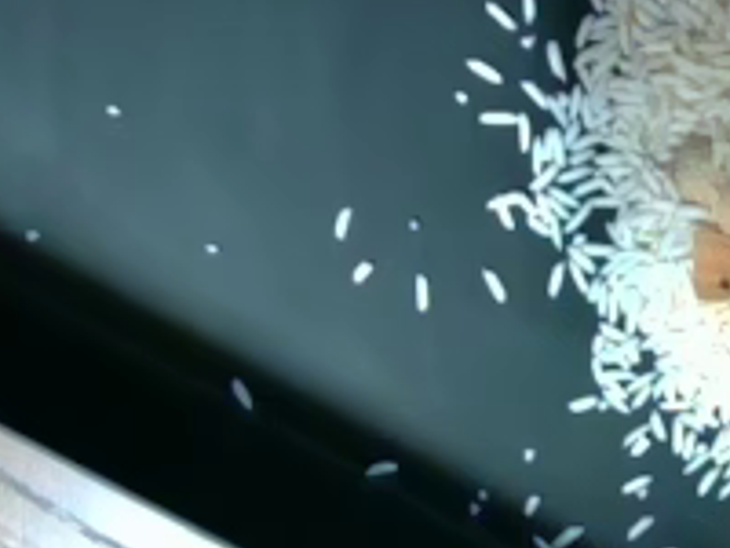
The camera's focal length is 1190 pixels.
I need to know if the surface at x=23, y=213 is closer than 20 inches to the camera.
yes
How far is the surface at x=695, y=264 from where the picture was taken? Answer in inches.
8.4
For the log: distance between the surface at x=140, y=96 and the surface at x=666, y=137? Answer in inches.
3.8
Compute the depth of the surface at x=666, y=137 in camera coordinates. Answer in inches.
8.5
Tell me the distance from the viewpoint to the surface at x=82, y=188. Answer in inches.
9.2
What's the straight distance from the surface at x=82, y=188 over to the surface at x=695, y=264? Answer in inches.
4.5
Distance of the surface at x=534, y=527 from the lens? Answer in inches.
9.1
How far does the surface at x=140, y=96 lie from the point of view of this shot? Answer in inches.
9.1
